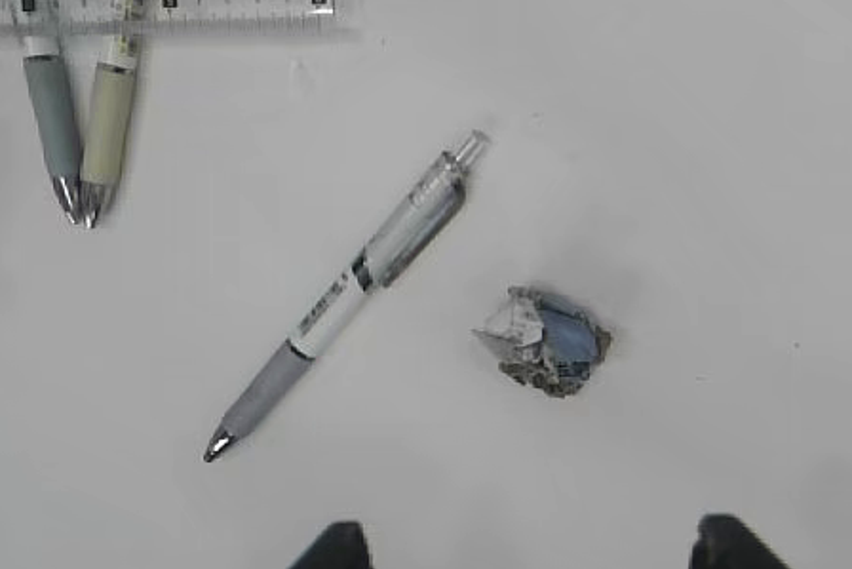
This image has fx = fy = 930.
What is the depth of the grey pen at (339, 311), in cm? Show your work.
True size: about 14.8 cm
Opposite edges: (213, 460), (487, 138)
Size in pixels = sqrt((487 - 213)^2 + (460 - 138)^2) = 423 px
Distance = focal length * true size / size in pixels = 930 * 14.8 / 423 = 32.5 cm
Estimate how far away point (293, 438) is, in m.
0.333
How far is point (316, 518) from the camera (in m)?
0.338
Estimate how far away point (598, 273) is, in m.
0.306
